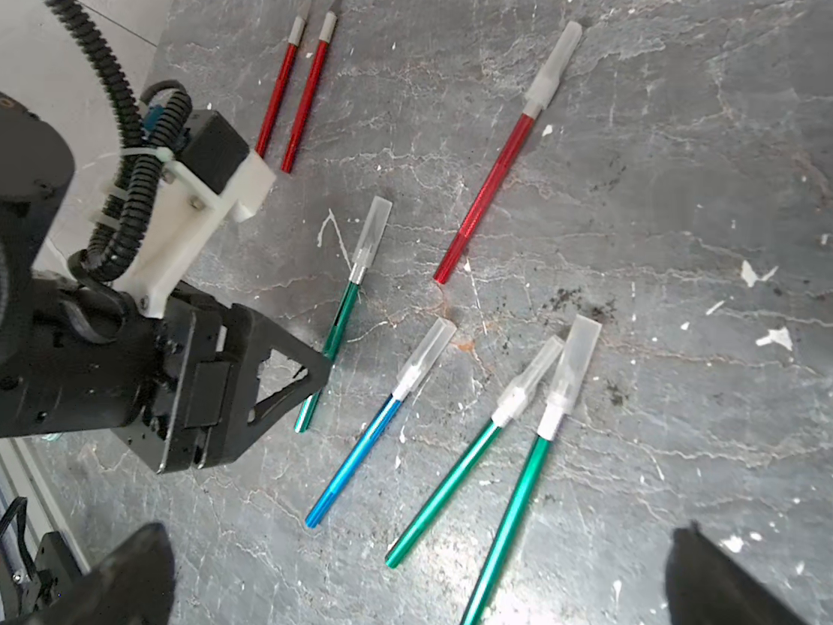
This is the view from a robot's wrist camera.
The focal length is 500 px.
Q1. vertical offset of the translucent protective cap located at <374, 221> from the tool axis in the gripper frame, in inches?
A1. In the gripper frame, the vertical correction needed to align with the translucent protective cap located at <374, 221> is 1.3 inches down.

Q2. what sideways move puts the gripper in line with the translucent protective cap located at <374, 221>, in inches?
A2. Roughly 1.4 inches to the left for the translucent protective cap located at <374, 221>.

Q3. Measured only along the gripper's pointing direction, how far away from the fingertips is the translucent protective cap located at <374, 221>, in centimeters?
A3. Around 23.0 centimeters forward.

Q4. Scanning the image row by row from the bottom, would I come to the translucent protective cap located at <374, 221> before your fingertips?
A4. No.

